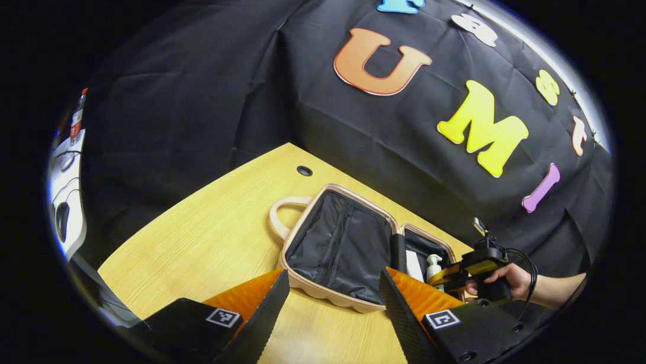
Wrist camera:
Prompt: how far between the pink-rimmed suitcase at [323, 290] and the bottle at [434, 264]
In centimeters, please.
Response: 37.1

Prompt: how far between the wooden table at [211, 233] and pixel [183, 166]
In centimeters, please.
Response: 54.0

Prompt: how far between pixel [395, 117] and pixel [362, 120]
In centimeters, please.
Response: 10.9

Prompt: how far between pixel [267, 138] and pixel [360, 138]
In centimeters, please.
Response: 36.6

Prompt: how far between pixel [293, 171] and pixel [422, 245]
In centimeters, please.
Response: 45.4

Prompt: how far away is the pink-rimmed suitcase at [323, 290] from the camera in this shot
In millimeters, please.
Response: 226

